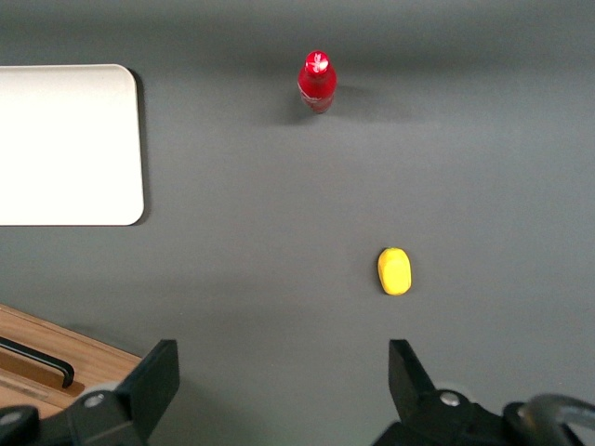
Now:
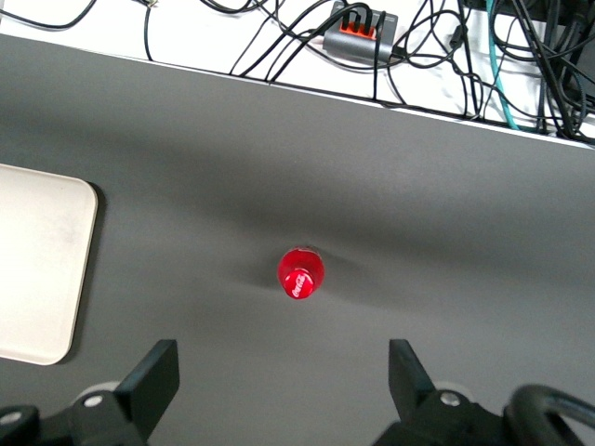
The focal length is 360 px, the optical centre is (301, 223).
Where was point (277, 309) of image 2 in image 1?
[305, 142]
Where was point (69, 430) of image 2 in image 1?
on the gripper
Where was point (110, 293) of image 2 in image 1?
[164, 158]
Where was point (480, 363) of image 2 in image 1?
[484, 154]
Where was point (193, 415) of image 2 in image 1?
[254, 244]
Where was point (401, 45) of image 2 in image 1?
out of view
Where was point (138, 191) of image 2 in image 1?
[167, 66]
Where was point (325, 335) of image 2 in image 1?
[349, 156]
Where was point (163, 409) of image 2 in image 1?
on the gripper
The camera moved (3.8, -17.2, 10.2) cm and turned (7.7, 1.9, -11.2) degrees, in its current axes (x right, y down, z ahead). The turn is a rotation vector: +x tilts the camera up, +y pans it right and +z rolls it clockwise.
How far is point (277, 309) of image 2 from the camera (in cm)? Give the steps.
Match in image 1: (305, 142)
Lens distortion: small
Without the rotation = (305, 142) rotated by (-7.7, -1.9, 11.2) degrees = (304, 192)
Disparity in y = 192 − 309 = -117 px
Pixels from centre = 192 − 223 = -31 px
Depth = (focal length × move down − pixels from centre × move ahead) / disparity = (360 × (-17.2) − (-31) × 10.2) / (-117) = (-6192 − (-316.2)) / (-117) = -5875.8 / (-117) = 50.2 cm
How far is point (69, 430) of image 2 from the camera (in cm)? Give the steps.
Match in image 1: it moves with the camera, so can't triangulate
Estimated depth ≈ 8.8 cm
